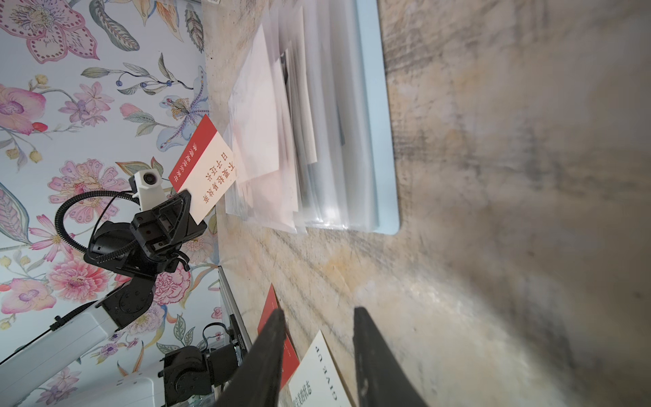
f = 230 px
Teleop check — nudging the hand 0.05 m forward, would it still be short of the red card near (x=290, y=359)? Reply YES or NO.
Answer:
YES.
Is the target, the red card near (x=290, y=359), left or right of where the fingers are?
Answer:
From what I can see, left.
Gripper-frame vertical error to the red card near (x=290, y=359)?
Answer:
You'd move 0.191 m down.
